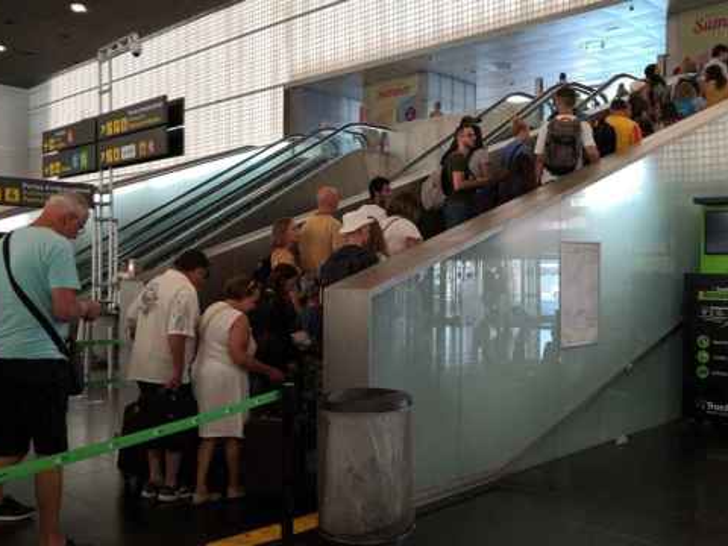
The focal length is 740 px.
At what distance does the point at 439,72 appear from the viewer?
1759cm

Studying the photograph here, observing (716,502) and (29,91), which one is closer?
(716,502)

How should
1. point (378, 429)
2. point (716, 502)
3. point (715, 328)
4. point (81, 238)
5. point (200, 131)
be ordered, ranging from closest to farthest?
point (378, 429)
point (716, 502)
point (715, 328)
point (81, 238)
point (200, 131)

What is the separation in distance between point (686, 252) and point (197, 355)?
14.8ft

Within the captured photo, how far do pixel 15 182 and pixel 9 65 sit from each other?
575 inches

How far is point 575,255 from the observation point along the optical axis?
209 inches

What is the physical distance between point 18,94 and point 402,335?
2479cm

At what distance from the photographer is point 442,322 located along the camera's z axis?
4.39m

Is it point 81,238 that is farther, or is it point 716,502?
point 81,238

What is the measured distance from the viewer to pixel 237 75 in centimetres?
1943

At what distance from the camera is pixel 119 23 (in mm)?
17741

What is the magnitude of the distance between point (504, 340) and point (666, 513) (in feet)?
4.54

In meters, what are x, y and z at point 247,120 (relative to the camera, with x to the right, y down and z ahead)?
(-2.98, -3.92, 19.25)

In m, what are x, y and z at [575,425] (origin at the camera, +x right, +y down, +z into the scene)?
(1.59, 1.15, 5.53)

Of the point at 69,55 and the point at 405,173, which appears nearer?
the point at 405,173

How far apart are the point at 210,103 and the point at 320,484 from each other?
17.7 metres

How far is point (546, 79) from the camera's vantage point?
61.6 ft

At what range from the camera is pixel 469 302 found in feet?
15.0

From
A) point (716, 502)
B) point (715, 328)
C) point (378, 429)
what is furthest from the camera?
point (715, 328)

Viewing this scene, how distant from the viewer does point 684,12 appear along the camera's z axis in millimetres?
13486

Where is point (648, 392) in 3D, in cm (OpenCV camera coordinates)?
(249, 104, 641)

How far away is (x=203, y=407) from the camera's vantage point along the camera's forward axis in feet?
15.1

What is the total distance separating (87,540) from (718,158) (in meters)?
5.90
